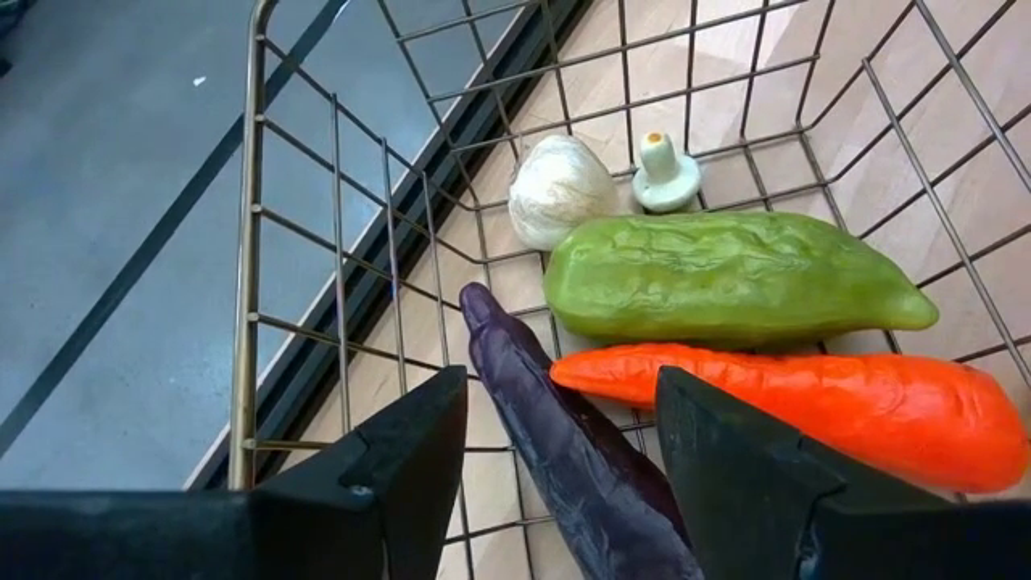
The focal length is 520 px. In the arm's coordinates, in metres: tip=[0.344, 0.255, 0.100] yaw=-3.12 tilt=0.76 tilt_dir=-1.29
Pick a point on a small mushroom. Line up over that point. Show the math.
Small mushroom: at (666, 169)
Where the gripper would land: (603, 429)
Offset right in the image ~ 0.031 m
Offset up in the image ~ 0.104 m
Image right, in the arm's axes = (cos(yaw), sin(yaw)) = (cos(-3.12), sin(-3.12)) = (-1.000, -0.022)
Image up, in the arm's axes = (-sin(yaw), cos(yaw)) = (0.022, -1.000)
Move = offset right * image right + offset up * image up = 0.031 * (-1.000, -0.022) + 0.104 * (0.022, -1.000) = (-0.029, -0.105) m
New position = tip + move = (0.344, 0.255) + (-0.029, -0.105) = (0.315, 0.150) m
Distance to move = sqrt((-0.029)**2 + (-0.105)**2) = 0.109 m
Lined up to begin with (within 0.02 m)? 0.109 >= 0.02, so no
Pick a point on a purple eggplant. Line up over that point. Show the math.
Purple eggplant: at (564, 427)
Where the gripper would land: (603, 429)
Offset right in the image ~ -0.013 m
Offset up in the image ~ 0.000 m
Image right, in the arm's axes = (cos(yaw), sin(yaw)) = (cos(-3.12), sin(-3.12)) = (-1.000, -0.022)
Image up, in the arm's axes = (-sin(yaw), cos(yaw)) = (0.022, -1.000)
Move = offset right * image right + offset up * image up = -0.013 * (-1.000, -0.022) + 0.000 * (0.022, -1.000) = (0.013, 0.000) m
New position = tip + move = (0.344, 0.255) + (0.013, 0.000) = (0.357, 0.255) m
Distance to move = sqrt(0.013**2 + 0.000**2) = 0.013 m
Lined up to begin with (within 0.02 m)? 0.013 < 0.02, so yes
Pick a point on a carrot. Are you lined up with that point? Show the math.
Carrot: at (806, 401)
Where the gripper would land: (603, 429)
Offset right in the image ~ 0.064 m
Offset up in the image ~ 0.006 m
Image right, in the arm's axes = (cos(yaw), sin(yaw)) = (cos(-3.12), sin(-3.12)) = (-1.000, -0.022)
Image up, in the arm's axes = (-sin(yaw), cos(yaw)) = (0.022, -1.000)
Move = offset right * image right + offset up * image up = 0.064 * (-1.000, -0.022) + 0.006 * (0.022, -1.000) = (-0.064, -0.007) m
New position = tip + move = (0.344, 0.255) + (-0.064, -0.007) = (0.280, 0.248) m
Distance to move = sqrt((-0.064)**2 + (-0.007)**2) = 0.064 m
Lined up (within 0.02 m)? 0.064 >= 0.02, so no
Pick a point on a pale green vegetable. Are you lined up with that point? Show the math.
Pale green vegetable: at (725, 282)
Where the gripper would land: (603, 429)
Offset right in the image ~ 0.044 m
Offset up in the image ~ 0.043 m
Image right, in the arm's axes = (cos(yaw), sin(yaw)) = (cos(-3.12), sin(-3.12)) = (-1.000, -0.022)
Image up, in the arm's axes = (-sin(yaw), cos(yaw)) = (0.022, -1.000)
Move = offset right * image right + offset up * image up = 0.044 * (-1.000, -0.022) + 0.043 * (0.022, -1.000) = (-0.043, -0.044) m
New position = tip + move = (0.344, 0.255) + (-0.043, -0.044) = (0.301, 0.211) m
Distance to move = sqrt((-0.043)**2 + (-0.044)**2) = 0.062 m
Lined up (within 0.02 m)? 0.062 >= 0.02, so no
